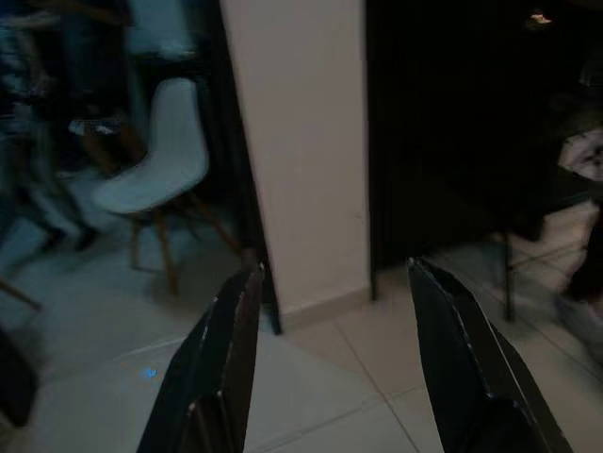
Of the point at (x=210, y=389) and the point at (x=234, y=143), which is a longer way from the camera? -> point at (x=234, y=143)
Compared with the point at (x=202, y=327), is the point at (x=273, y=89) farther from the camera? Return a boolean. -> True
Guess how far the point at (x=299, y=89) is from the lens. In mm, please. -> 894
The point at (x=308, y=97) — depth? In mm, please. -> 910
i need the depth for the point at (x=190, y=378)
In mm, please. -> 69
